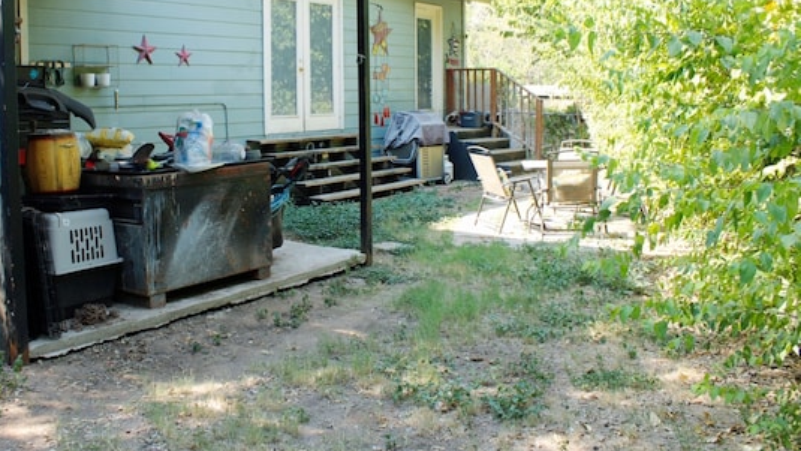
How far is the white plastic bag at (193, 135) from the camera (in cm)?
509.0
